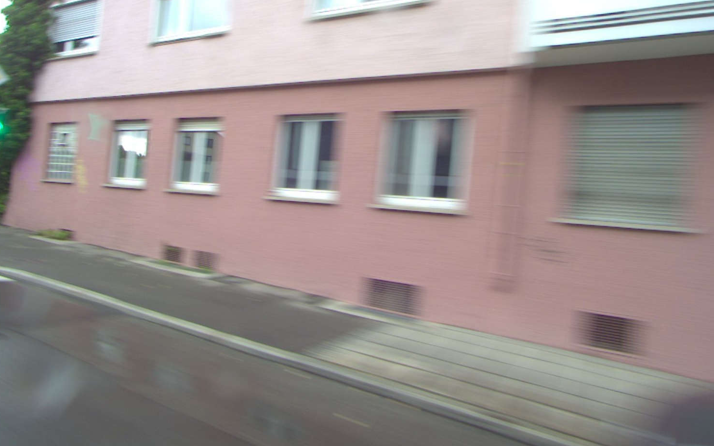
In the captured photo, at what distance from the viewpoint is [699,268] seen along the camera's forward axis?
237 inches

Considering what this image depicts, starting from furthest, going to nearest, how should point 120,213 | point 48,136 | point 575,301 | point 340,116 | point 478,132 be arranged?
point 48,136
point 120,213
point 340,116
point 478,132
point 575,301

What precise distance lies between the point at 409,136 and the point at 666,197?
356 cm

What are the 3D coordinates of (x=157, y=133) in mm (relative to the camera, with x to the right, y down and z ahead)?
(-4439, -1915, 10277)

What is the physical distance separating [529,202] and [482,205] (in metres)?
0.64

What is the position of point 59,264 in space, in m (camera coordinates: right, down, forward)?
(-5.73, 0.77, 8.76)

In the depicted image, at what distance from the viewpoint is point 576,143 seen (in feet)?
22.0

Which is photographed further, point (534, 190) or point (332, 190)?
point (332, 190)

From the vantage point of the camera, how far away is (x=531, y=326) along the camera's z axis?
6.73 metres

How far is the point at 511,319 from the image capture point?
685cm

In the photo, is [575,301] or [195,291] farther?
[195,291]

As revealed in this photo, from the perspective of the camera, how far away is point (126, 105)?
10785mm

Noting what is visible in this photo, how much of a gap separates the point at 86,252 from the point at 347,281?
637 cm

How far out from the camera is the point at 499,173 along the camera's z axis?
7060 mm

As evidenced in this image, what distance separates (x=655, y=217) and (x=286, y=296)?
5.36m

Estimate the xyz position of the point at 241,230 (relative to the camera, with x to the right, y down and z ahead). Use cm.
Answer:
(-227, 14, 912)

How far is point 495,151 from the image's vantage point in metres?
7.08

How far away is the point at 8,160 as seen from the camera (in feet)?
41.6

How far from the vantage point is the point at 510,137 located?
275 inches

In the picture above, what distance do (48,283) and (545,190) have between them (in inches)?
293

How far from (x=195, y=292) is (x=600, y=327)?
598cm

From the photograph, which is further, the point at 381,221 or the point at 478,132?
the point at 381,221

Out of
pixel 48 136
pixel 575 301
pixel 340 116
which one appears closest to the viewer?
pixel 575 301
